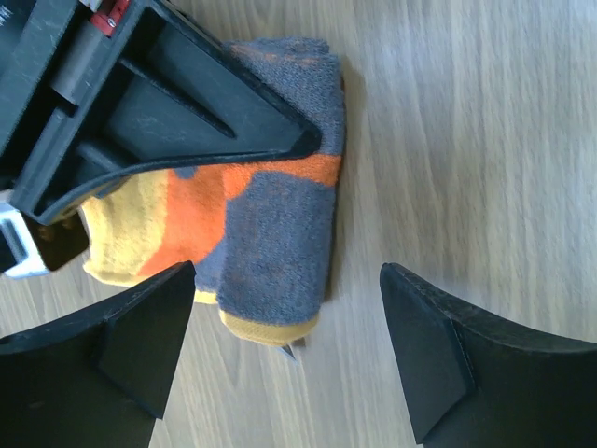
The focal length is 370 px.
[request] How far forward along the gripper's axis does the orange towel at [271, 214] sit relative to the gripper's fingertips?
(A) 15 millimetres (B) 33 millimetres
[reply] B
